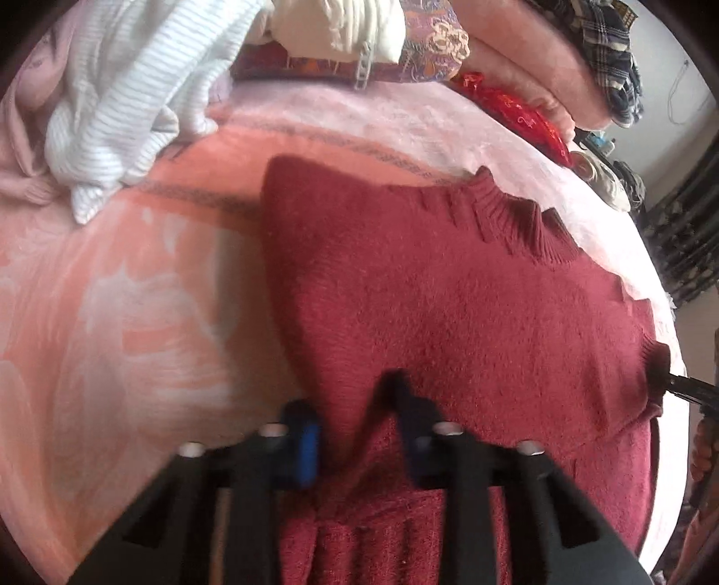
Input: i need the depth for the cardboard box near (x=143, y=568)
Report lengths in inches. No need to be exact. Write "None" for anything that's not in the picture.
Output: None
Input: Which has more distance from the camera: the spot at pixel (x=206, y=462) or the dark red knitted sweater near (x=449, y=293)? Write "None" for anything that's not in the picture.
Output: the dark red knitted sweater near (x=449, y=293)
